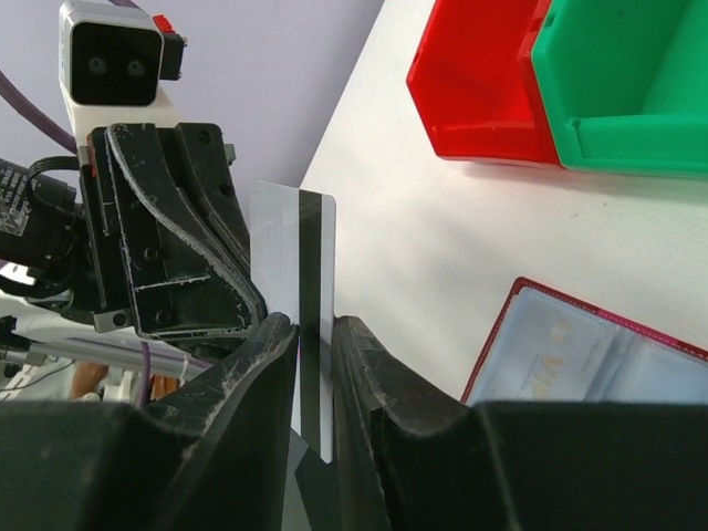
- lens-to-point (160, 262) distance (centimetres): 22.1
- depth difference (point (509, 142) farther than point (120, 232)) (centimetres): 7.8
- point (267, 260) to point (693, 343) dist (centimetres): 19.1
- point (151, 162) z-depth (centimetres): 21.2
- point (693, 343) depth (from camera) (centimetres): 22.0
